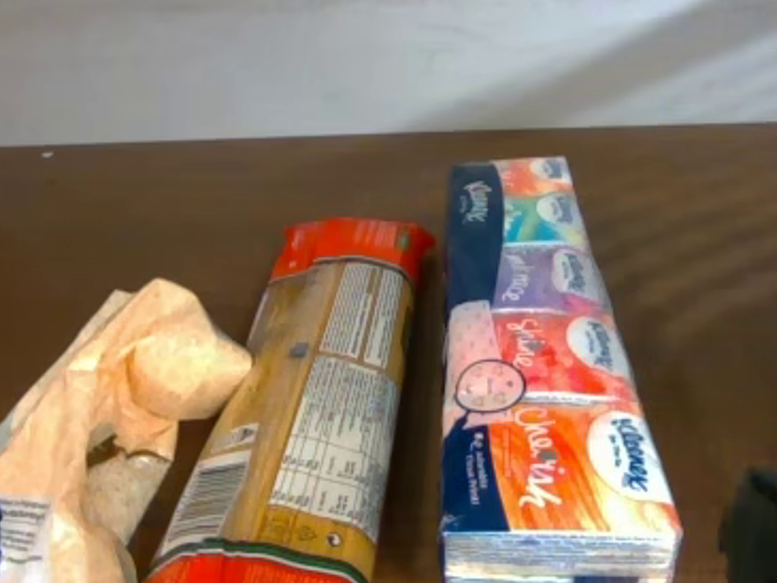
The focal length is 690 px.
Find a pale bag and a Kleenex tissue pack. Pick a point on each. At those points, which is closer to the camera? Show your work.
Pale bag: at (109, 435), depth ~ 30.9 cm
Kleenex tissue pack: at (543, 390), depth ~ 25.7 cm
Compare the depths: 25.7 < 30.9
Closer to the camera: Kleenex tissue pack
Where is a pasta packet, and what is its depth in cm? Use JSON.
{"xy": [311, 413], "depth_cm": 28.8}
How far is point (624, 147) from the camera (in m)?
0.552
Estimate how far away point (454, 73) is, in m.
0.586
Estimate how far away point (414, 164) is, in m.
0.563
